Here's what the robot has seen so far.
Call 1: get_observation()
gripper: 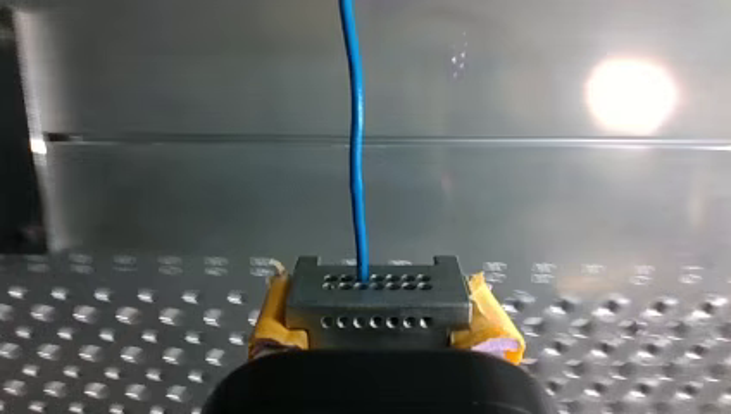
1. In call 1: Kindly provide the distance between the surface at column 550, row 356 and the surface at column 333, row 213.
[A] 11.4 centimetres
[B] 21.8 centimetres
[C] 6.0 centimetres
[A]
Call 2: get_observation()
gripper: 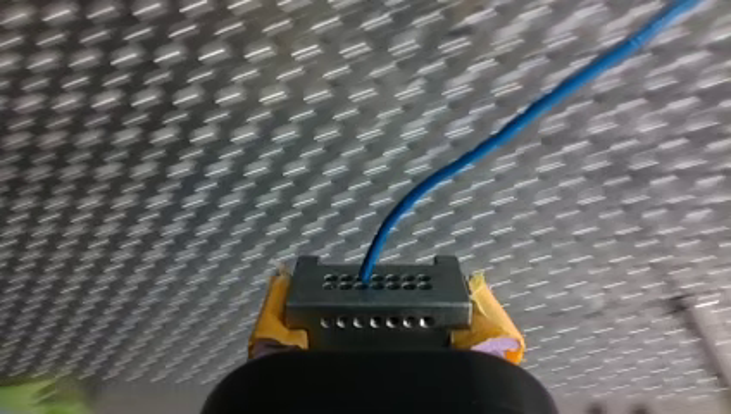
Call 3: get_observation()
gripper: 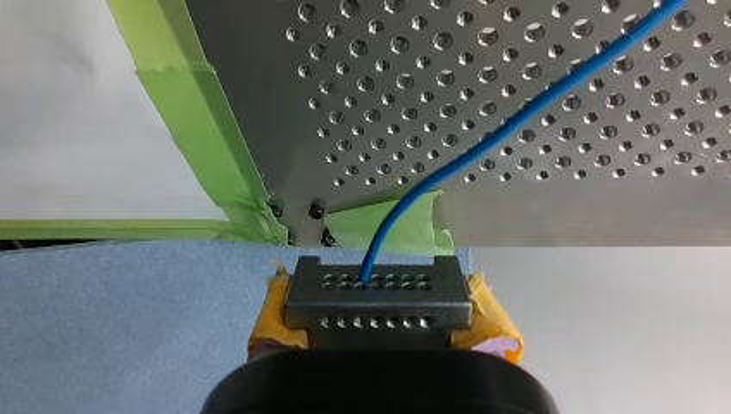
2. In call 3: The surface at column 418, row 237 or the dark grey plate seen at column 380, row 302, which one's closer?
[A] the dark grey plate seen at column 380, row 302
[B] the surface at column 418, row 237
[A]
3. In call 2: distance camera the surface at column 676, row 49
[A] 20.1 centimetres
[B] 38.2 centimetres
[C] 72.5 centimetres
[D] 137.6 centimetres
[A]
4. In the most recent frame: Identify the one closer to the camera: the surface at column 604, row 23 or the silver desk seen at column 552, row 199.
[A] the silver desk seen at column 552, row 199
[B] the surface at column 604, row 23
[B]
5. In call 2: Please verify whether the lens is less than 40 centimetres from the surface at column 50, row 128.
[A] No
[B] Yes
[B]
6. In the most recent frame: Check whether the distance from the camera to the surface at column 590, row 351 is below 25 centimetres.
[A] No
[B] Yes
[A]
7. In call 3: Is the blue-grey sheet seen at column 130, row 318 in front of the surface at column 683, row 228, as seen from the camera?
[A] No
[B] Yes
[A]
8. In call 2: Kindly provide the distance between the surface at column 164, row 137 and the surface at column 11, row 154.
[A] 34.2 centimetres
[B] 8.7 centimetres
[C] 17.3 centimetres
[B]
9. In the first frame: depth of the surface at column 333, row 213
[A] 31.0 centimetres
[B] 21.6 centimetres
[B]
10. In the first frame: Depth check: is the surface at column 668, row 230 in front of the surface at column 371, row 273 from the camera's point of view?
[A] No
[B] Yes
[A]
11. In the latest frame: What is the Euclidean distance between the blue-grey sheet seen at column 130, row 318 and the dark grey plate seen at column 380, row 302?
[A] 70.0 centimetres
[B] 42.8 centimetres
[B]
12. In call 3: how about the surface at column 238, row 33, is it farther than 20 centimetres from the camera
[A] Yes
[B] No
[A]
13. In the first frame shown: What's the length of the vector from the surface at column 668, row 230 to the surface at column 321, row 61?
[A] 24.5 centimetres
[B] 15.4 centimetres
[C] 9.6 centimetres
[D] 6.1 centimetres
[B]
